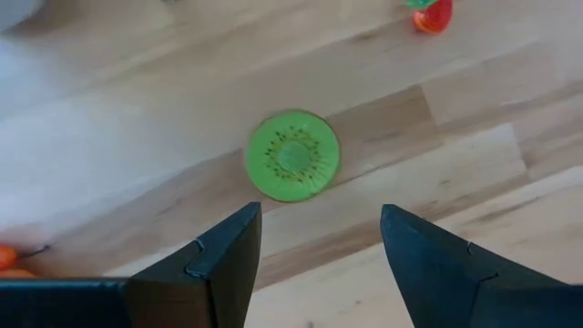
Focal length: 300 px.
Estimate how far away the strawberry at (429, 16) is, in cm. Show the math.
True size ≈ 2.3 cm
Opposite edges: (413, 16), (451, 16)
Size in the image = 451 − 413 = 38 px
Depth = focal length × true size / size in the image = 300 × 2.3 / 38 = 18.2 cm
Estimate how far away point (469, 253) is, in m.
0.066
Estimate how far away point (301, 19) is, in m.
0.188
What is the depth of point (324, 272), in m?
0.185
